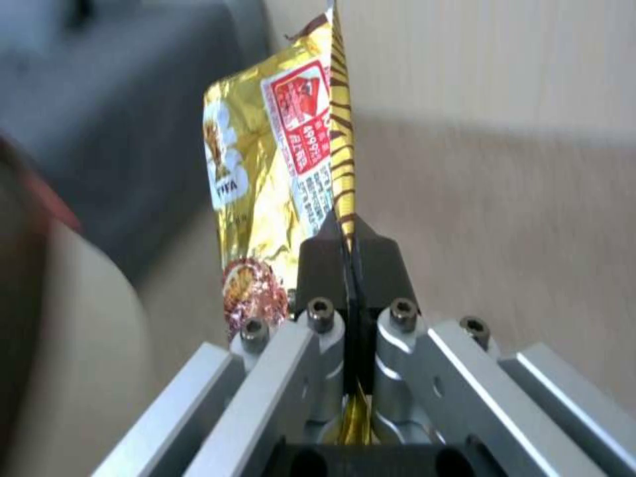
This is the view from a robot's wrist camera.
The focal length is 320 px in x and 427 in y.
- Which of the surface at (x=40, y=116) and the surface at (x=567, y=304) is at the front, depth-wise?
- The surface at (x=567, y=304) is the nearer one.
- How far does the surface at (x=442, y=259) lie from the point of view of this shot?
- It's about 54.9 centimeters away.
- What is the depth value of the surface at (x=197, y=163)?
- Maybe 73.7 centimeters.
